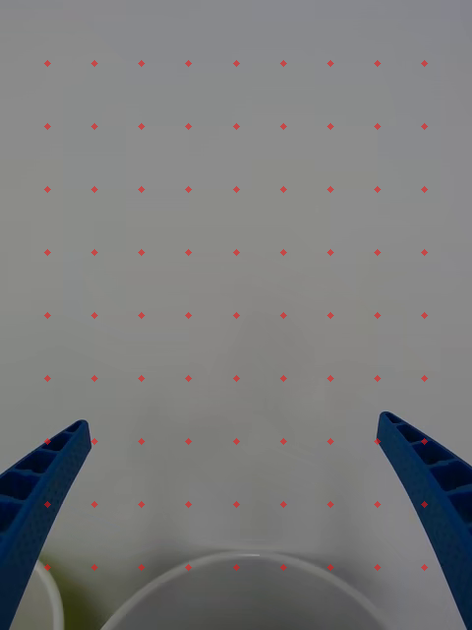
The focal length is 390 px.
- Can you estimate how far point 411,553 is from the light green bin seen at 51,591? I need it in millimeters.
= 257
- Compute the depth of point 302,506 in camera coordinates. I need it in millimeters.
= 278
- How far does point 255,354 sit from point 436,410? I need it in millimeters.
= 130
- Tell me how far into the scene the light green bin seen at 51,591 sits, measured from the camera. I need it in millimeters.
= 263
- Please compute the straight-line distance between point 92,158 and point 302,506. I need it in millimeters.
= 283
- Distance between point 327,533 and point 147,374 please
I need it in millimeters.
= 177
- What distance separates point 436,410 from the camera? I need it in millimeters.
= 262
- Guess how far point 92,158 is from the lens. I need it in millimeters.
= 258
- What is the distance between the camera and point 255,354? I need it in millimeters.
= 266
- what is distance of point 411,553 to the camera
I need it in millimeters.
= 280
